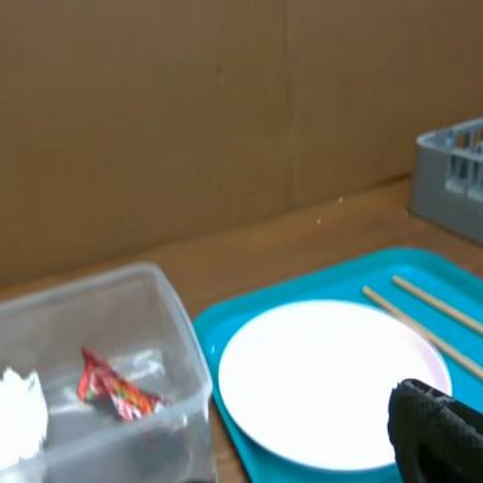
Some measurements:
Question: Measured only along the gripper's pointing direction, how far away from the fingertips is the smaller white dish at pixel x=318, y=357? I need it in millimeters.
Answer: 247mm

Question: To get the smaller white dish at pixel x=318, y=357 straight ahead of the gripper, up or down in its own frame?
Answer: down

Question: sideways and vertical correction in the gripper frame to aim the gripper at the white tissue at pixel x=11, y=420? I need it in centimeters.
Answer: 14.3cm to the left; 21.8cm down

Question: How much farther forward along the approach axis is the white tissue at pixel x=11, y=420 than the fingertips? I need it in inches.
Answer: 7.3in

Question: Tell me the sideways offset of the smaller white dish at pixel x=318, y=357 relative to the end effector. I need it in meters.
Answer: 0.126m to the right

